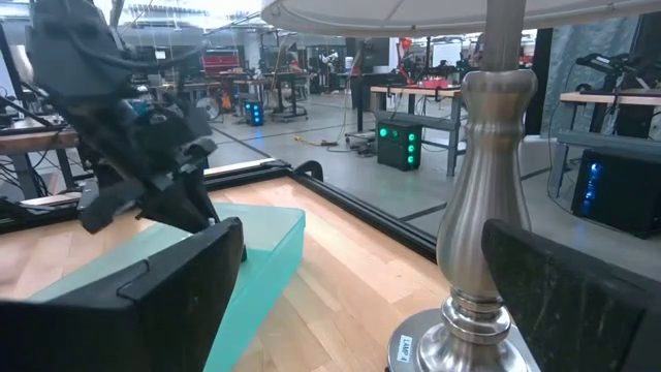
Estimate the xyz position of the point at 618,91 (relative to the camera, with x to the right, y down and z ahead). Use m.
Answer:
(2.166, -0.723, 2.486)

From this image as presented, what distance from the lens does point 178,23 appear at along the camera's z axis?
4.320 m

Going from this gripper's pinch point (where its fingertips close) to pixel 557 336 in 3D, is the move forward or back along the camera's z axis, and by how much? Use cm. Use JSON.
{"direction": "back", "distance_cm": 3.5}

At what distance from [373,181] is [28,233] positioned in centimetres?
310.5

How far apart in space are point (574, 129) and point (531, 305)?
11.828 ft

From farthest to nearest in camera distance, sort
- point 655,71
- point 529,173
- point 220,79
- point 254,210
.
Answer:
point 220,79
point 529,173
point 655,71
point 254,210

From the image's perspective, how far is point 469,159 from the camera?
0.672ft

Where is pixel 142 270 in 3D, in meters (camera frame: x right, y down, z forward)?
(-0.040, 0.018, 0.070)

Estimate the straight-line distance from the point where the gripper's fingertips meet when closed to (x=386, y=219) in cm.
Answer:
44.1

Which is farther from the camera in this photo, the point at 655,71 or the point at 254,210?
the point at 655,71

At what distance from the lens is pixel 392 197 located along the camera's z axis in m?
3.052

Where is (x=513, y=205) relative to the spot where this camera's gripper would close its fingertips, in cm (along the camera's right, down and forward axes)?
(9.9, -0.8, 8.9)

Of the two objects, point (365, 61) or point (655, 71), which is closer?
point (655, 71)

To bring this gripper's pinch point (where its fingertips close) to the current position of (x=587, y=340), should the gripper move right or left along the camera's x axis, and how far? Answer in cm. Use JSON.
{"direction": "right", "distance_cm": 4.1}

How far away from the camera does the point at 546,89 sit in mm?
4430

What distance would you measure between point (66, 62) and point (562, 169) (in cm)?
358.2

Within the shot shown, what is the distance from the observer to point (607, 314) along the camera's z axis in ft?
0.201

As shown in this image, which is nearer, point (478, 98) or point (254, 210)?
point (478, 98)

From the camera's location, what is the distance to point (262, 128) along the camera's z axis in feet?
17.430

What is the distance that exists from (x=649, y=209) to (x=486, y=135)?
291.1cm

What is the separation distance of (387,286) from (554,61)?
200.19 inches

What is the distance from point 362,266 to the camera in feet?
1.450

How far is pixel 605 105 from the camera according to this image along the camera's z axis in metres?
2.719

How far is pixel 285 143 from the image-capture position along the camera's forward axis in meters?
4.807

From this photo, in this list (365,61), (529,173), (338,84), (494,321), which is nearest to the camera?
(494,321)

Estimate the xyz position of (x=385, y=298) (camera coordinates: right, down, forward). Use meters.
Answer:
(0.062, 0.126, 0.379)
